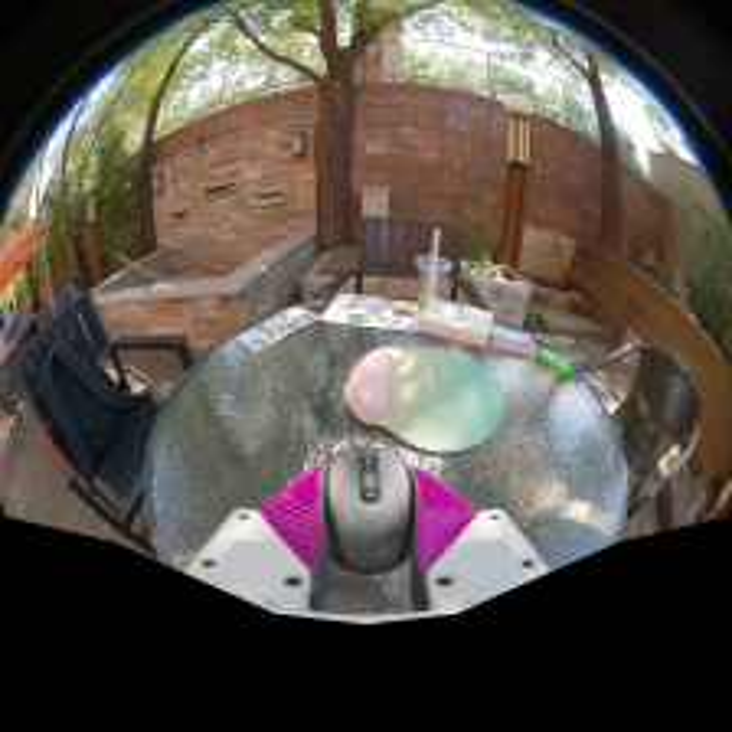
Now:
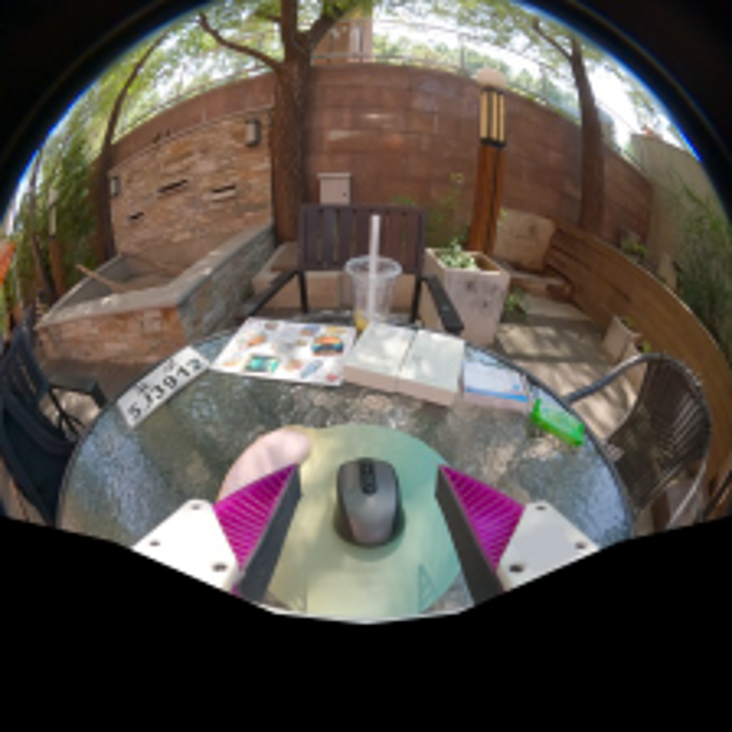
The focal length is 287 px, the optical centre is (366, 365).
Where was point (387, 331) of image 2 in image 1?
[444, 303]
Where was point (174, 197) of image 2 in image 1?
[220, 199]
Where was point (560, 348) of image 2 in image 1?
[577, 355]
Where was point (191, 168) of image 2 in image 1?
[237, 173]
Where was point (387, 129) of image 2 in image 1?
[423, 148]
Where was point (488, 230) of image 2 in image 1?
[515, 246]
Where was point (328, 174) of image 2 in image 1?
[369, 188]
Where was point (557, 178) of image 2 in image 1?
[579, 197]
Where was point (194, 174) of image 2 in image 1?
[240, 179]
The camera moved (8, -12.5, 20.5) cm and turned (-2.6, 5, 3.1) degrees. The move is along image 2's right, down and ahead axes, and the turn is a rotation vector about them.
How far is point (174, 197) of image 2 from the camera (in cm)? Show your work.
Match in image 1: (220, 199)
Lens distortion: too large to triangulate
Depth ~ 232.9 cm
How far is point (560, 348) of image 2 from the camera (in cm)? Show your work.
Match in image 1: (577, 355)
Lens distortion: too large to triangulate
Depth ~ 183.2 cm
